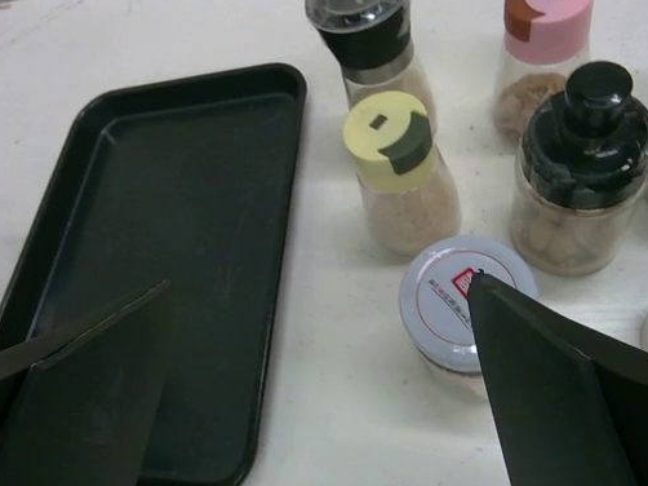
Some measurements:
1. I want to know how far the point at (622, 412) is from the camera. Measure in millimeters.
68 mm
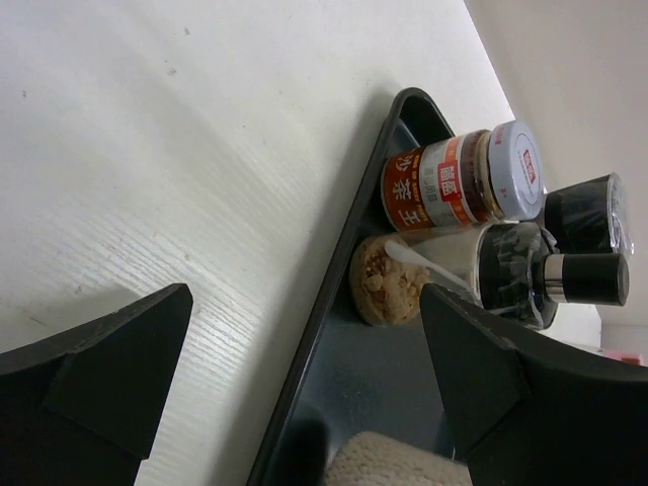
2. I want to know how far the point at (586, 295) is from the camera. Measure in millimeters.
185 mm
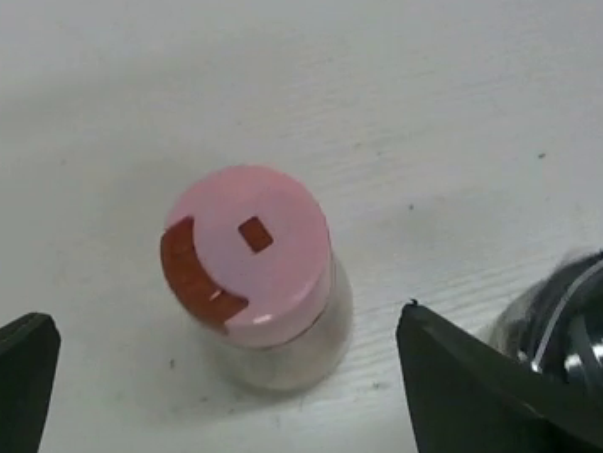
3. I want to know how far the point at (119, 188) is from the camera. Measure in millimeters.
305 mm
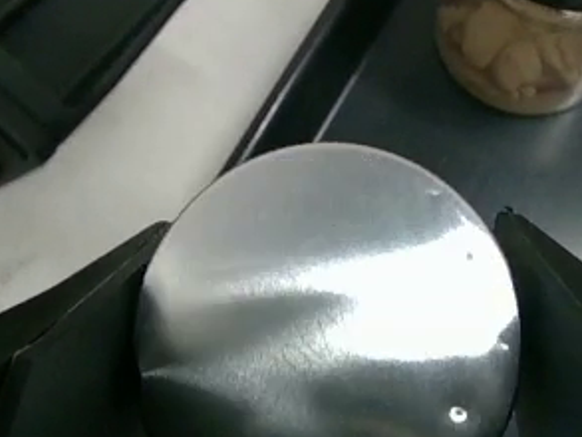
4. I want to know how far the point at (569, 14) is from the camera. Measure in millimeters.
185 mm
